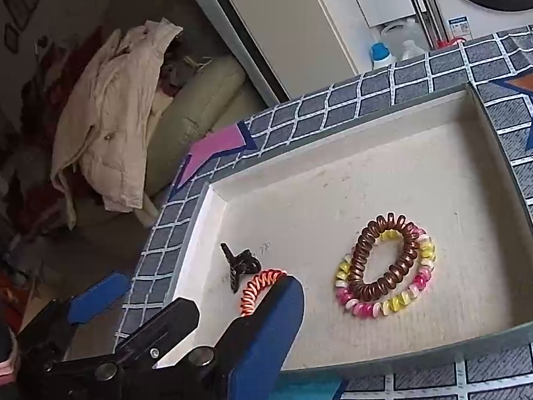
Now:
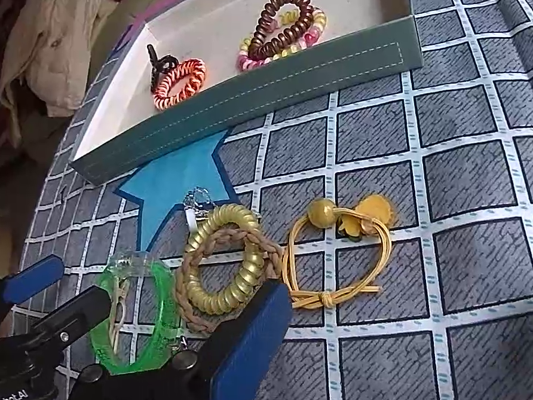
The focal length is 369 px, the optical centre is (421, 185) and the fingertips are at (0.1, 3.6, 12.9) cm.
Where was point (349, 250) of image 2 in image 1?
out of view
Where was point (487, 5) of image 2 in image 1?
out of view
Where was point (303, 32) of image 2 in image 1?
[411, 269]
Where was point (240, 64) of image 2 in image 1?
[342, 301]
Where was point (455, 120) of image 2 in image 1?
out of view
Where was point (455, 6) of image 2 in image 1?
out of view
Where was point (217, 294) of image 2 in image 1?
out of view
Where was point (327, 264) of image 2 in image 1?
out of view
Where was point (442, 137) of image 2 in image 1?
out of view
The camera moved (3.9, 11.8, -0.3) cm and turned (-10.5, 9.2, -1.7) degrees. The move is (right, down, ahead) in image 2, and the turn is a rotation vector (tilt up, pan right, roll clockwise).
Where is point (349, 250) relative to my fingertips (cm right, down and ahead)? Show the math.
In image 1: out of view, so can't triangulate
Depth ~ 15.6 cm
Right of the camera = (x - centre x) * depth / focal length = (349 - 421) * 15.6 / 369 = -3.0 cm
Down from the camera = (y - centre y) * depth / focal length = (250 - 185) * 15.6 / 369 = 2.7 cm
From the fingertips = (right, down, depth) - fingertips = (-3.0, 2.7, 15.6) - (0.1, 3.6, 12.9) = (-3.1, -0.9, 2.7) cm
Would the fingertips close on that exact spot? no
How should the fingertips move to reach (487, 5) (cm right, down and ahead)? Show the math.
In image 1: out of view, so can't triangulate
Depth ~ 22.9 cm
Right of the camera ~ 4.6 cm
Down from the camera ~ -12.4 cm
From the fingertips = (right, down, depth) - fingertips = (4.6, -12.4, 22.9) - (0.1, 3.6, 12.9) = (4.5, -16.0, 10.0) cm
Would the fingertips close on that exact spot? no
